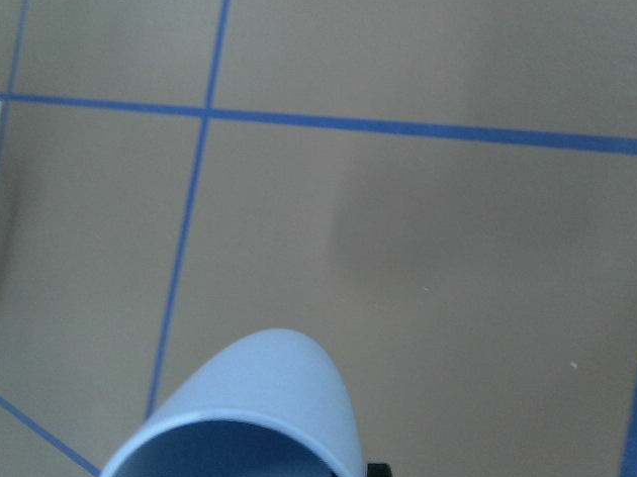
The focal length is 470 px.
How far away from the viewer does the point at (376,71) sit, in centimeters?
Around 39.0 centimeters.
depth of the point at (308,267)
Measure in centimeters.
Around 40.6 centimeters.
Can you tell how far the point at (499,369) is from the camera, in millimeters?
Around 319 millimeters.
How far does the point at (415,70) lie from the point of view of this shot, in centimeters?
Around 37.2 centimeters.
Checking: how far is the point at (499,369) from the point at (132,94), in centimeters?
Around 49.5 centimeters.
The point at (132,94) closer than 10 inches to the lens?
No.
